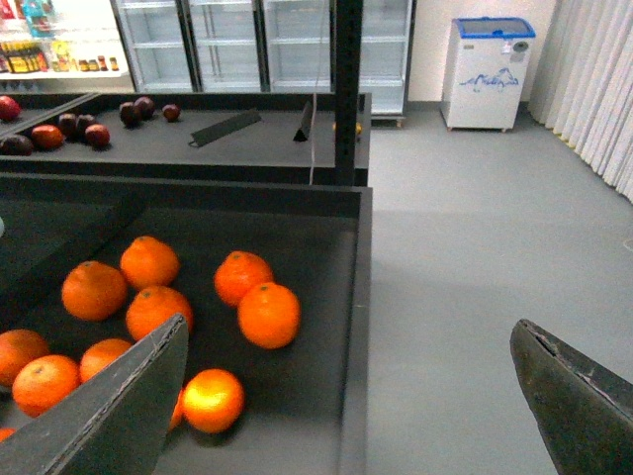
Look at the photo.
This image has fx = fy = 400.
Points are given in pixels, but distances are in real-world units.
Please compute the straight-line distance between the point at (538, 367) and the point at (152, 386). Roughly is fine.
8 cm
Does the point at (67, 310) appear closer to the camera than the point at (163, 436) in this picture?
no
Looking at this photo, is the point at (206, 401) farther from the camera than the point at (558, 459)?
yes
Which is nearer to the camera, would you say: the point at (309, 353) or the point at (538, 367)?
the point at (538, 367)
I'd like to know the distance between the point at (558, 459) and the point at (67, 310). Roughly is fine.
79 cm
